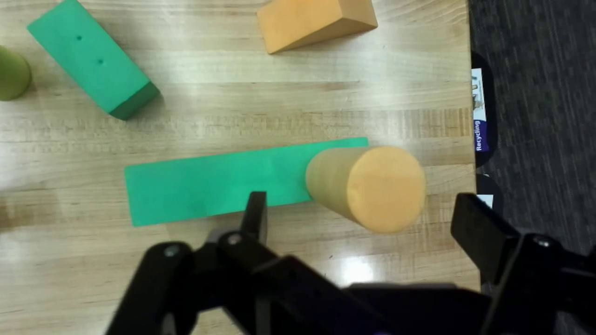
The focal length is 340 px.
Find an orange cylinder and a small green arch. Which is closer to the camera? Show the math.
Orange cylinder: pixel (387, 188), depth ≈ 14.3 cm
Small green arch: pixel (93, 61), depth ≈ 23.0 cm
Depths: 14.3 < 23.0
Closer: orange cylinder
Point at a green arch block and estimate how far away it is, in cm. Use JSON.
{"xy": [209, 184], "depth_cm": 20.6}
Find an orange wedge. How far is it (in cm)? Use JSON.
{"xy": [321, 23], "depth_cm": 25.4}
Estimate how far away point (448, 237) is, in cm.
32.0
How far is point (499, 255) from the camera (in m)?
0.126
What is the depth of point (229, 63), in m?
0.283
